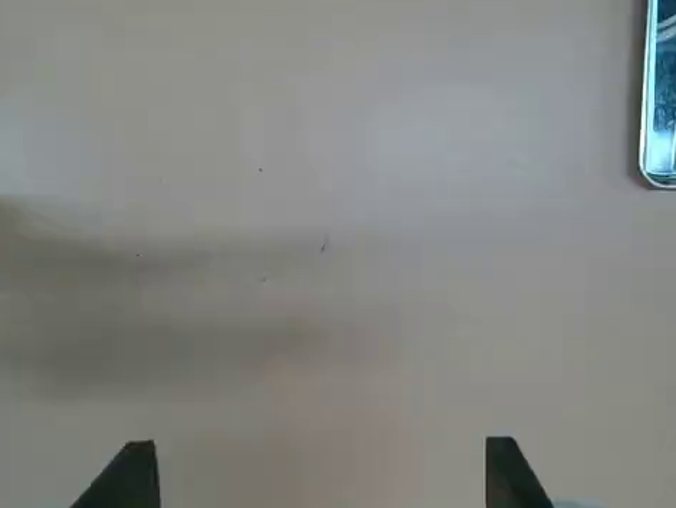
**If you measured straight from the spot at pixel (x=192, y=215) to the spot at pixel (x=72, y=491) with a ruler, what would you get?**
32.8 cm.

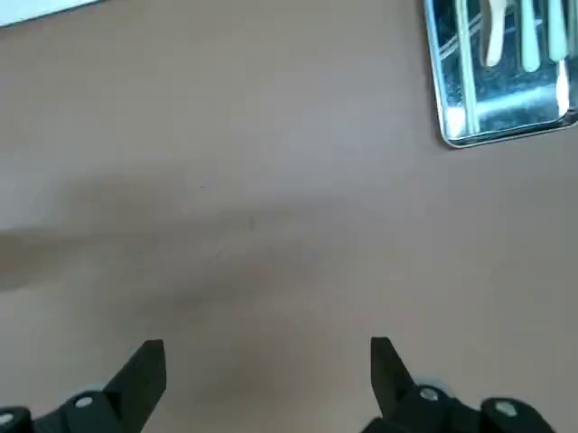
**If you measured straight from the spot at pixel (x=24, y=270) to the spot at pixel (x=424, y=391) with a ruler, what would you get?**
68.4 cm.

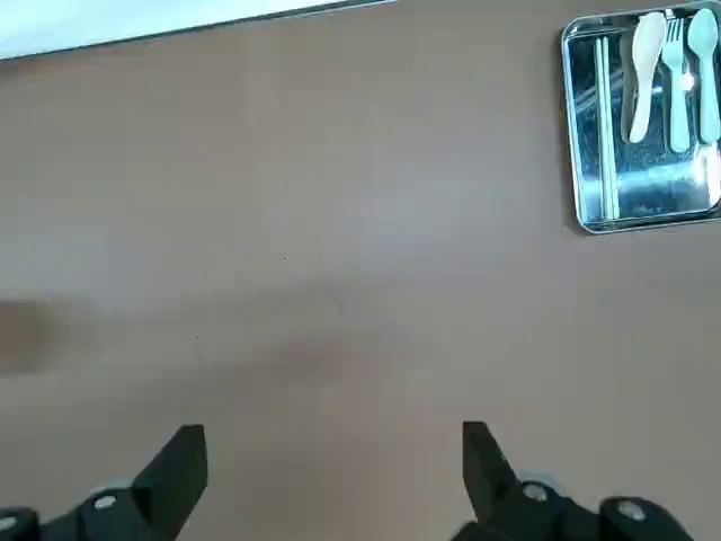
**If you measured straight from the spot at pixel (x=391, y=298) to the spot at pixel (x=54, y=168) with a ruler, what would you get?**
46.3 cm.

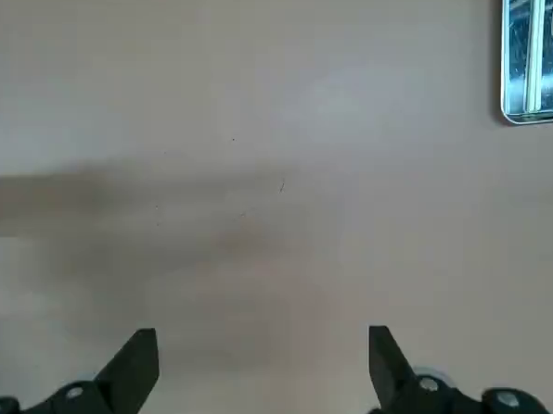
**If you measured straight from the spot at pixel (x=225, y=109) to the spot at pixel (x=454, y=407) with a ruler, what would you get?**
47.8 cm.

